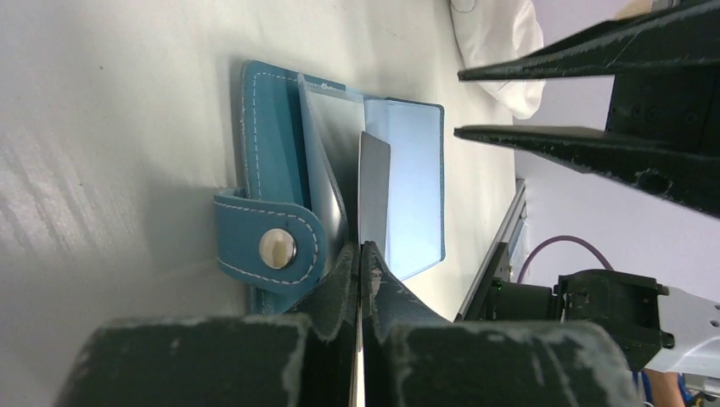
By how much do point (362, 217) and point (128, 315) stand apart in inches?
3.49

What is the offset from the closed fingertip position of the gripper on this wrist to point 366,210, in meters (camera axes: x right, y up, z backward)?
(0.002, 0.016, -0.010)

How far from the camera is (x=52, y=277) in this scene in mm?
81

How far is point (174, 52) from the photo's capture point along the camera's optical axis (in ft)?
0.338

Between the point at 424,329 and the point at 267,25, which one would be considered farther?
the point at 267,25

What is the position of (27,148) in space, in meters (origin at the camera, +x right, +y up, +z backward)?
(-0.071, 0.012, -0.077)

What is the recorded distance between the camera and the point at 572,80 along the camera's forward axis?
547mm

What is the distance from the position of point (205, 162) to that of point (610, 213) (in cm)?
66.1

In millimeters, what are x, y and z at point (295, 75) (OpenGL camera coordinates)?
(-27, 48, -137)

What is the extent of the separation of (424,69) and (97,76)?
0.210m

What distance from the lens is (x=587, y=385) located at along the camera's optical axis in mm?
30

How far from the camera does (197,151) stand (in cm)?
11.0

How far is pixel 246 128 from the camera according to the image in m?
0.118

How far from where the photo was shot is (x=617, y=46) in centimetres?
12.8

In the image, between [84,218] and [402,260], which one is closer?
[84,218]

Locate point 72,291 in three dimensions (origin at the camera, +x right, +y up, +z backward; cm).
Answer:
(-6.8, -2.0, -8.4)

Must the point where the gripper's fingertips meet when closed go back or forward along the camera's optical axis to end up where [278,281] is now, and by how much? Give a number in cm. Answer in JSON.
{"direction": "back", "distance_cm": 4.0}

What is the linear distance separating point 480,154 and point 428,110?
0.195 meters

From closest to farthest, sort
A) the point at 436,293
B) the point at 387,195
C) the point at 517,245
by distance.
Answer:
the point at 387,195
the point at 436,293
the point at 517,245

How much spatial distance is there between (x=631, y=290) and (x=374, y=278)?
330 mm

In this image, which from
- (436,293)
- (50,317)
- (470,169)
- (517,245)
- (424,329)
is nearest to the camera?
(424,329)

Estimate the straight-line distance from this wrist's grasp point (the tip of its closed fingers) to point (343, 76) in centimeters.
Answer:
8.3

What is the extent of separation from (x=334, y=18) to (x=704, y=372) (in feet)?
1.260

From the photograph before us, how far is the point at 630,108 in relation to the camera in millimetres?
170

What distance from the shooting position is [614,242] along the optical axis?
610mm

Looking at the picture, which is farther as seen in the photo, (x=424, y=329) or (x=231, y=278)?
(x=231, y=278)

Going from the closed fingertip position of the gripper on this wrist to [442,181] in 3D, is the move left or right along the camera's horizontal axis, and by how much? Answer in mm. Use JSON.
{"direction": "right", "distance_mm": 48}
